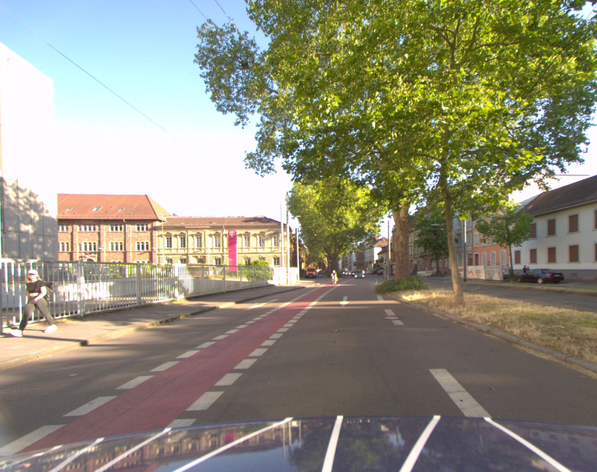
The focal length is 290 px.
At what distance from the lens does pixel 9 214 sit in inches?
1195

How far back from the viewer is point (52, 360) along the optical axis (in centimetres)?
664

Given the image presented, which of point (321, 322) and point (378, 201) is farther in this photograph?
point (378, 201)

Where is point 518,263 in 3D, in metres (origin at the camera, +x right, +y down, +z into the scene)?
(29.87, 3.60, 34.63)

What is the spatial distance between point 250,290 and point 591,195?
3461cm

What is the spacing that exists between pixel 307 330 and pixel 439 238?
4743 centimetres

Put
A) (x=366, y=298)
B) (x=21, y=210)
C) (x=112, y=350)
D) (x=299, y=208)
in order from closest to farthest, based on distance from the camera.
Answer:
(x=112, y=350)
(x=366, y=298)
(x=21, y=210)
(x=299, y=208)

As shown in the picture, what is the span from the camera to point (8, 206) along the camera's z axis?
30.4 metres

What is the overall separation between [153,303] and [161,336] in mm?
6382

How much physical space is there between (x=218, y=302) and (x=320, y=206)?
1114 cm

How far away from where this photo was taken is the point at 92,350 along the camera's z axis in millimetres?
7324

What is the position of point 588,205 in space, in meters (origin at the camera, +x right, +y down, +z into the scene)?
(29.28, -3.22, 25.43)

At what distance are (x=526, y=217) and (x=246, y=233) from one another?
4479cm

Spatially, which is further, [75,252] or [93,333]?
[75,252]

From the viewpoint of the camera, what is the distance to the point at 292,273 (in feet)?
112

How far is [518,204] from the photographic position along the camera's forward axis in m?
30.1

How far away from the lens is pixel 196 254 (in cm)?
5728

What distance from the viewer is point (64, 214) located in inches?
2356

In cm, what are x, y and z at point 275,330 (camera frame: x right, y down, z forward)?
(-62, 271, 813)

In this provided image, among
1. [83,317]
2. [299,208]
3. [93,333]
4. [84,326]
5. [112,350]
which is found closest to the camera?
[112,350]

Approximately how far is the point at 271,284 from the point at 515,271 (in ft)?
108

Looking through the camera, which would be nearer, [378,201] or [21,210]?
[378,201]

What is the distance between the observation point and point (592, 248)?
24.5m
